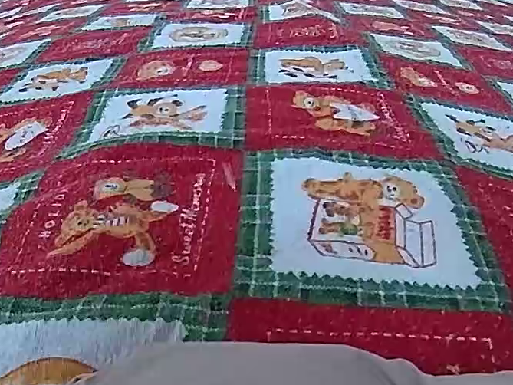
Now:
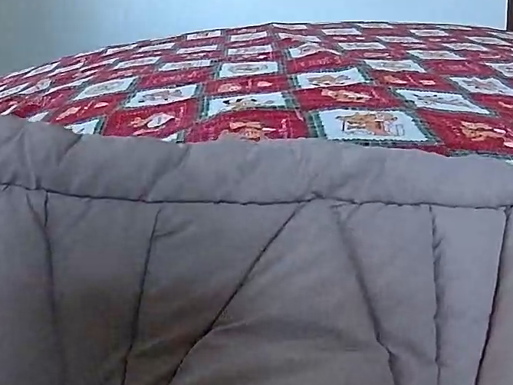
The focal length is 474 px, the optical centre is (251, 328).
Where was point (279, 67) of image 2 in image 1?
[244, 35]
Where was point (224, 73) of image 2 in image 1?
[161, 40]
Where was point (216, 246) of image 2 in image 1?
out of view
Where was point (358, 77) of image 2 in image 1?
[360, 67]
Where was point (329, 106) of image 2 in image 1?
[297, 140]
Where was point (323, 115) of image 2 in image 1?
[281, 165]
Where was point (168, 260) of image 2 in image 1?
out of view
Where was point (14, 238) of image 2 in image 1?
out of view
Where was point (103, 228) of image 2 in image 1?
out of view
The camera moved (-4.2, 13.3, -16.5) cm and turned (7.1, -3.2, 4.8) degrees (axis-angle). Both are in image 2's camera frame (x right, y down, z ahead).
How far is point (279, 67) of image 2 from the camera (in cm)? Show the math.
Same point in image 1: (244, 35)
Lens distortion: too large to triangulate
Depth by eye: about 55.1 cm
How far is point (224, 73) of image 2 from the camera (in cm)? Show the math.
Same point in image 1: (161, 40)
Lens distortion: too large to triangulate
Depth by eye: about 54.7 cm
